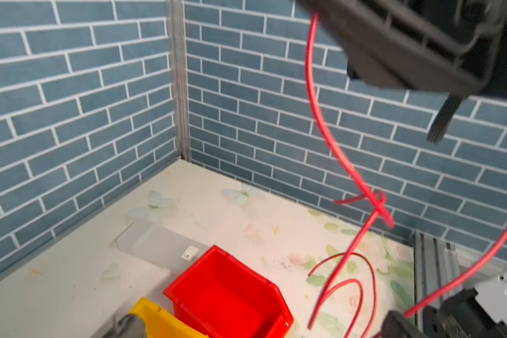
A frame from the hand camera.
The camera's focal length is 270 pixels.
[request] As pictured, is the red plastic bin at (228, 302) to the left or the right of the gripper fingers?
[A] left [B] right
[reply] A
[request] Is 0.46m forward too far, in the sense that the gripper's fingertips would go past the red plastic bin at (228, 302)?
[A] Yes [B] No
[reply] A
